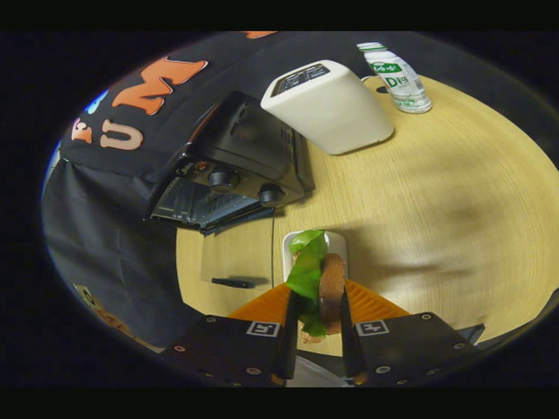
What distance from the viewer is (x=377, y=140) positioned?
0.243m

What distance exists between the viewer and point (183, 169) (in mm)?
204

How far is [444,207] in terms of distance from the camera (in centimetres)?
17.3

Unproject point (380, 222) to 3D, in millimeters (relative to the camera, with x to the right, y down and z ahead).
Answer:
(133, 19, 227)

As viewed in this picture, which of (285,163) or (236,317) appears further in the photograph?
(285,163)

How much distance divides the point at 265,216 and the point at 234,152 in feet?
0.565

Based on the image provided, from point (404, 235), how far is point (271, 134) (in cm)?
25.8

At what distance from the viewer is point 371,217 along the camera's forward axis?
0.778 ft

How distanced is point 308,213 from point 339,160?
0.113m

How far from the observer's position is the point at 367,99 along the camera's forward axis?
0.179 m

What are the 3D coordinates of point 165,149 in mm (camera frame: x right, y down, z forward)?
(-611, -353, 812)

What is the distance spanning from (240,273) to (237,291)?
50 mm

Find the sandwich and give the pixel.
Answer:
[321,279]

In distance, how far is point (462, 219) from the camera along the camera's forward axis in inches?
6.03

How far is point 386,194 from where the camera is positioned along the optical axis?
0.230 m

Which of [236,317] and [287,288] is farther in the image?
[287,288]

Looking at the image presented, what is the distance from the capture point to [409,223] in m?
0.200

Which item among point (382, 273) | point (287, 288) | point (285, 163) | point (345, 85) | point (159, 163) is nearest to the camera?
point (287, 288)
